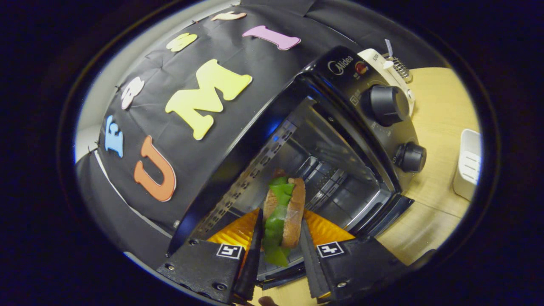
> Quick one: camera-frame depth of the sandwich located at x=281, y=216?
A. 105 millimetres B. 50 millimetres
A.
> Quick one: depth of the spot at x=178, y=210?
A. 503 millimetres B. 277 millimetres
A.
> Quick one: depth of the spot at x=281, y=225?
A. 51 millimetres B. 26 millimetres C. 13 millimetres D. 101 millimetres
D.
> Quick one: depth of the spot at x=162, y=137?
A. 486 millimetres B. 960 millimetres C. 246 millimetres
A.
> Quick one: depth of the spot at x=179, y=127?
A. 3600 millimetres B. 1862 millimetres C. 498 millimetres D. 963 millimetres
C.
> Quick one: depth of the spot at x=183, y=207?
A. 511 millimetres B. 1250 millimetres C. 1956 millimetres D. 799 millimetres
A.
